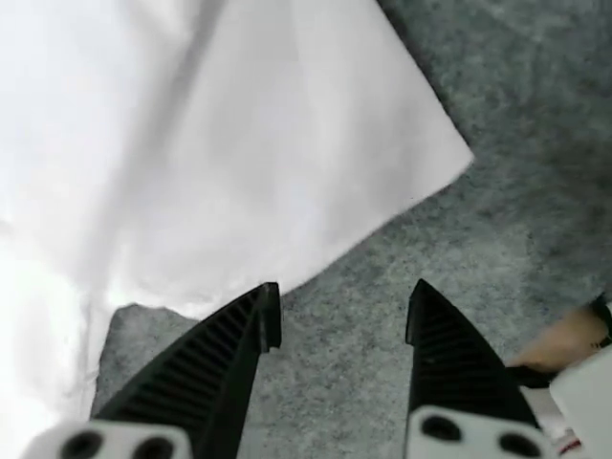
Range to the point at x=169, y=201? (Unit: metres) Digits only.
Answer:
0.147
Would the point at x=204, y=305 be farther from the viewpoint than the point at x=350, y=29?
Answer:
Yes
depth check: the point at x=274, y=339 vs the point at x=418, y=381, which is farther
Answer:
point at x=274, y=339
